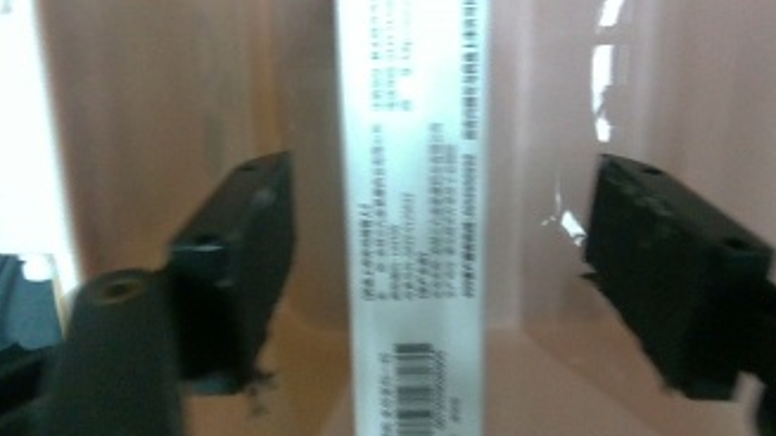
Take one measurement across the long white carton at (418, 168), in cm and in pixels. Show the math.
Real span ~ 2.6 cm
Endpoints: (345, 168), (482, 168)
Span in the image = 482 - 345 = 137 px
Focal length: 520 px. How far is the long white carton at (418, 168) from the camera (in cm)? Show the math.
Depth = focal length * real span / span in the image = 520 * 2.6 / 137 = 9.9 cm
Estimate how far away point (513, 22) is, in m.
0.180
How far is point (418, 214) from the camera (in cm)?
10.1
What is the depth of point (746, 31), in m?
0.164
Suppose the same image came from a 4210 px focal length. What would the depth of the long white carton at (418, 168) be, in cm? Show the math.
Depth = focal length * real span / span in the image = 4210 * 2.6 / 137 = 79.9 cm
